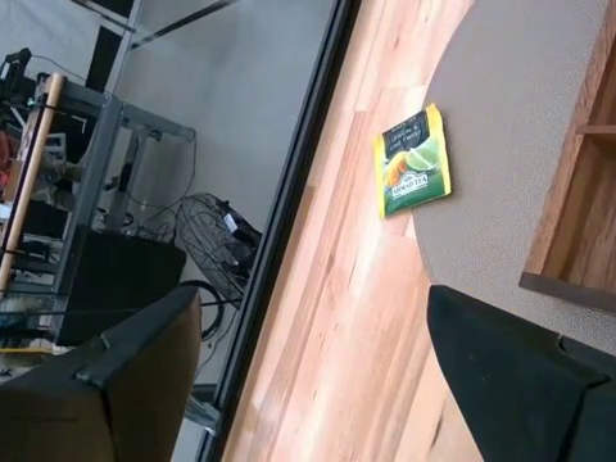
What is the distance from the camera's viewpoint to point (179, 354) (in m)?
0.085

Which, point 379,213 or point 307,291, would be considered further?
point 307,291

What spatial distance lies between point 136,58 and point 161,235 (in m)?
2.339

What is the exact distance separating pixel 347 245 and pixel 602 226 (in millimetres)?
184

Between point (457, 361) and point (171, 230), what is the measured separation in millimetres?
2579

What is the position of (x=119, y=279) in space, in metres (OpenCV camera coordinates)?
(-0.969, 0.248, 2.071)

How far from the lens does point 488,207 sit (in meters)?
0.282

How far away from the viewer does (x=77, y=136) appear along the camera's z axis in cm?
242.3

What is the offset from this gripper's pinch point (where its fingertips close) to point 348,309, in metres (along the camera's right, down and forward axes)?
(0.030, 0.045, 0.237)

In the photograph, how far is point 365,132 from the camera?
38.1cm

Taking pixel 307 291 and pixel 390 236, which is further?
pixel 307 291

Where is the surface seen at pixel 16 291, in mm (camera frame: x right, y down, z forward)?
(-1606, 335, 2161)

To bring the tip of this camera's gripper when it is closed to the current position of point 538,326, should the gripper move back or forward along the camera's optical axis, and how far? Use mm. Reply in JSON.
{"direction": "back", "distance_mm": 28}

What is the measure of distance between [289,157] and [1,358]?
306.8cm

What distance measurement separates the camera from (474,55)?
31.8 cm

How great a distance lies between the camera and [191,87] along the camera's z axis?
2.795m

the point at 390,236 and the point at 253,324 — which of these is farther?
the point at 253,324

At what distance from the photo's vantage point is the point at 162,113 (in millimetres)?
3087

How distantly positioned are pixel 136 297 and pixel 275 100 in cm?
123.4

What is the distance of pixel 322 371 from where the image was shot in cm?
35.0

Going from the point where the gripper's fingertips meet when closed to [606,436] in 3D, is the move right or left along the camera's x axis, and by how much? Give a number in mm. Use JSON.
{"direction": "right", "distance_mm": 38}

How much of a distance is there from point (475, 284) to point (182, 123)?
277.4 centimetres

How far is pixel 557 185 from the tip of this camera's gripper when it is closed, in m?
0.161

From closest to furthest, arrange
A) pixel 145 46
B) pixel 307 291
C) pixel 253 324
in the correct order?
pixel 307 291 → pixel 253 324 → pixel 145 46

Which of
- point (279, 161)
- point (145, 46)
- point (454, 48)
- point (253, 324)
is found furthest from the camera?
point (145, 46)

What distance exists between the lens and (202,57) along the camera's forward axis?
9.151 ft

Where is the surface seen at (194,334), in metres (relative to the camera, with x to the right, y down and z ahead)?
(-0.027, 0.025, 0.097)
